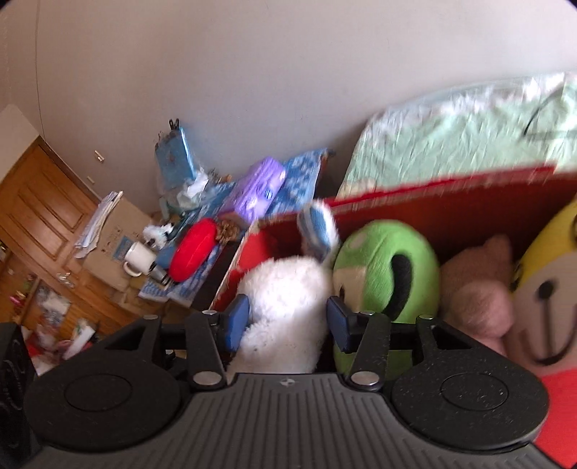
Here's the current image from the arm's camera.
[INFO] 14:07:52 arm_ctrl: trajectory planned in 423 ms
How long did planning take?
423 ms
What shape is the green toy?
The green toy is rounded, roughly like an egg.
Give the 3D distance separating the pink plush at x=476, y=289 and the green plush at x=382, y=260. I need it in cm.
Approximately 5.6 centimetres.
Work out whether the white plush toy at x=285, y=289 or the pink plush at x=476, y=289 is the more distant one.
The white plush toy.
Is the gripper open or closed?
The gripper is partly open, with a gap between its fingers.
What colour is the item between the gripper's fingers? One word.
White
